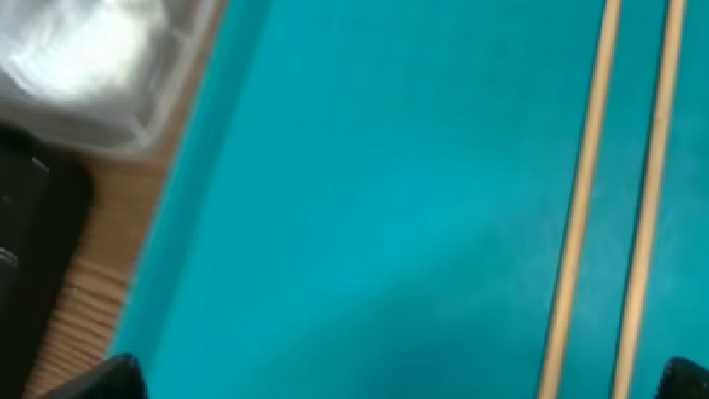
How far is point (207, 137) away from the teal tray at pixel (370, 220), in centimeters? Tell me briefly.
Roughly 9.1 cm.
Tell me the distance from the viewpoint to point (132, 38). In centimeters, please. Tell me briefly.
29.3 cm from the camera.
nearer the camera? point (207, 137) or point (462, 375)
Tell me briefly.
Point (462, 375) sits closer.
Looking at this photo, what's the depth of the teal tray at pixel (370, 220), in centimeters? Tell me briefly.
25.6 cm or so.
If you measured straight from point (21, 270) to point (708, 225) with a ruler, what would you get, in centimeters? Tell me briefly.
30.5 cm or so.
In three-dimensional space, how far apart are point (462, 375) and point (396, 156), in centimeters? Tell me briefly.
About 10.2 cm, straight-line.
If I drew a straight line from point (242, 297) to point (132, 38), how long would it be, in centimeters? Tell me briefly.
Roughly 14.6 cm.
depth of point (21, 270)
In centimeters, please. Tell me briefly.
I'd estimate 26.7 cm.
